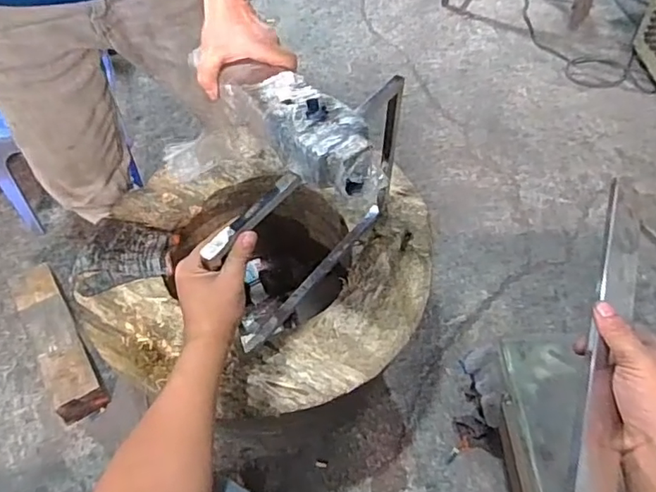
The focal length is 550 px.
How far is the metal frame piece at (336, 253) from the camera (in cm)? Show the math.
Opposite edges: (394, 77), (264, 342)
Actual span ≈ 39.0 cm
Apparent span = √((394 − 264)² + (342 − 77)²) = 295 px
Depth = focal length × actual span / apparent span = 550 × 39.0 / 295 = 72.7 cm
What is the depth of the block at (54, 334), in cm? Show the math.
Opposite edges: (22, 273), (88, 416)
Actual span ≈ 33.5 cm
Apparent span = √((88 − 22)² + (416 − 273)²) = 157 px
Depth = focal length × actual span / apparent span = 550 × 33.5 / 157 = 117.4 cm
